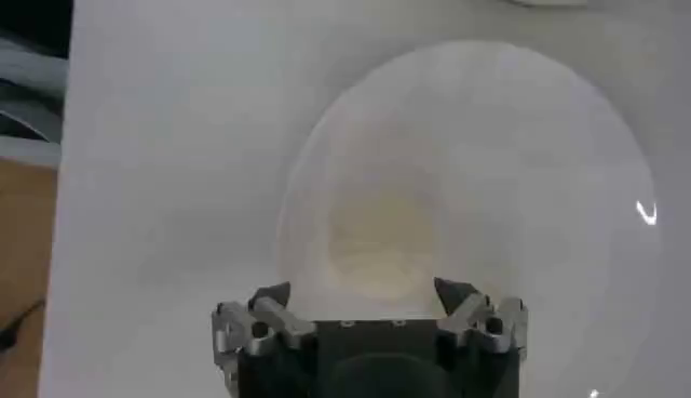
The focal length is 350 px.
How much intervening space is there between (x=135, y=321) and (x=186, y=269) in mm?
51

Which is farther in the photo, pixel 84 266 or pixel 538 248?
pixel 538 248

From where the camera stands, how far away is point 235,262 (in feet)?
0.857

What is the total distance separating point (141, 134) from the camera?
0.252 metres

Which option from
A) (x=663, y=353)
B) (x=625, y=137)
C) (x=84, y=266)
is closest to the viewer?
(x=84, y=266)

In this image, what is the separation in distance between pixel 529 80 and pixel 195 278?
0.958 ft

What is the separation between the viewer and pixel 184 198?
25.6 centimetres

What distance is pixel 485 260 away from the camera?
284 millimetres

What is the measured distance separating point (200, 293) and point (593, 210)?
1.051 feet

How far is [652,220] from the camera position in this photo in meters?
0.284

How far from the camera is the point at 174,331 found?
0.839 ft

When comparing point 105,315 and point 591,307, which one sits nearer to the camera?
point 105,315

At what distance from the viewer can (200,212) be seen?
0.258 metres

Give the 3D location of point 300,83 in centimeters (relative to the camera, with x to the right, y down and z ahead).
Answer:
(-3.6, -9.1, 26.6)

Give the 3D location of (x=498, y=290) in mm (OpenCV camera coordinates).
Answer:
(122, 70, 285)

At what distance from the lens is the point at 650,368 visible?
1.023ft

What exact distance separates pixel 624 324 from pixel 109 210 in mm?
420

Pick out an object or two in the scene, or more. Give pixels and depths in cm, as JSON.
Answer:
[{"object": "plate", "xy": [561, 184], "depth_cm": 28.9}, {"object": "baozi", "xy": [383, 243], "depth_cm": 27.1}]
